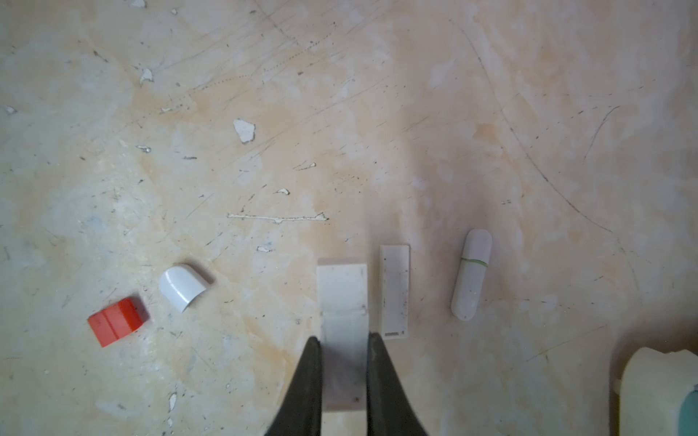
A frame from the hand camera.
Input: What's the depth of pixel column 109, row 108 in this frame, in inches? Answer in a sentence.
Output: Looking through the camera, pixel column 109, row 108 is about 5.1 inches away.
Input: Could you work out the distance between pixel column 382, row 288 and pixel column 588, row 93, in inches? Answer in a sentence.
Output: A string stretched from pixel column 382, row 288 to pixel column 588, row 93 would measure 9.0 inches.
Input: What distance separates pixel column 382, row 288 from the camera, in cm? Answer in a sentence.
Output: In camera coordinates, pixel column 382, row 288 has a depth of 15.8 centimeters.
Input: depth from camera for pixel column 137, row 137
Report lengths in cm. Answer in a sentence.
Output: The distance between the lens and pixel column 137, row 137 is 13.2 centimeters.
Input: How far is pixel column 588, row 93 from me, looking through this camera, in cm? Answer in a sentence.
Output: Measured from the camera, pixel column 588, row 93 is 20.2 centimeters away.
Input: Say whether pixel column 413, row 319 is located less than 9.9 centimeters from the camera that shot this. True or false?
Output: False
